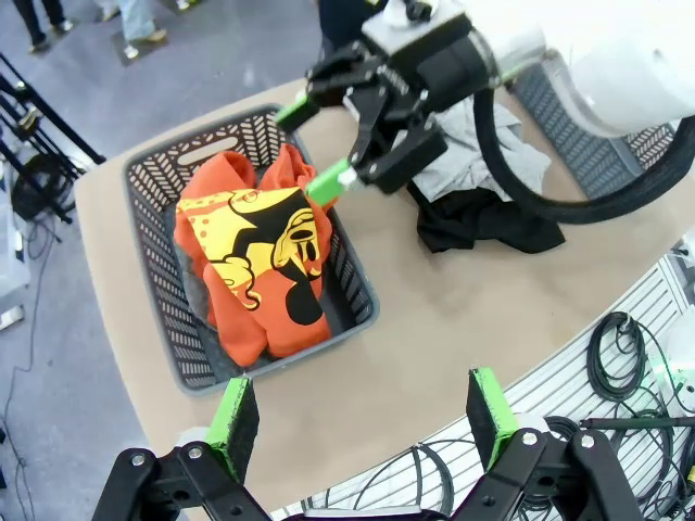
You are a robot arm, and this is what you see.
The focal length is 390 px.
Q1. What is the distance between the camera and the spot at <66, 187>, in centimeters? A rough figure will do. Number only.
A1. 151

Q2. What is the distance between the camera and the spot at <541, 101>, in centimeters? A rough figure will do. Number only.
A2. 61

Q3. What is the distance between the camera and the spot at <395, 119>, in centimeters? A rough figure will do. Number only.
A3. 26

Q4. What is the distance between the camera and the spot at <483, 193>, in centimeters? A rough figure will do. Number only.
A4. 55

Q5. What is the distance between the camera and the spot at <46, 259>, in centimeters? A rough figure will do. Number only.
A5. 138

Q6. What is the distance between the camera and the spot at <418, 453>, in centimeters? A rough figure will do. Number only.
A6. 60

